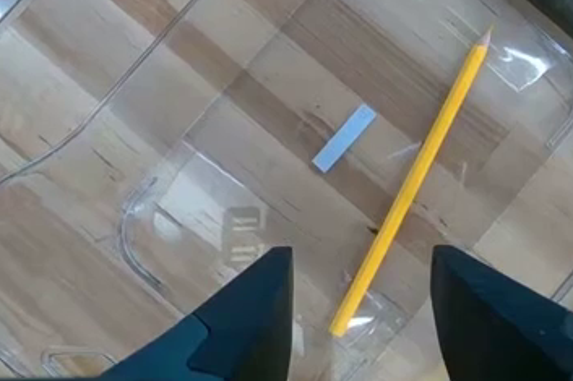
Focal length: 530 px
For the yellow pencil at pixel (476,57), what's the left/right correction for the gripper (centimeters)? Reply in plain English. In the left-right direction, the yellow pencil at pixel (476,57) is displaced from the claw by 7.1 cm to the right.
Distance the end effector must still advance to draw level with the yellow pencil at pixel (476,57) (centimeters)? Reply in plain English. To be level with the yellow pencil at pixel (476,57), the gripper must still advance 18.3 cm.
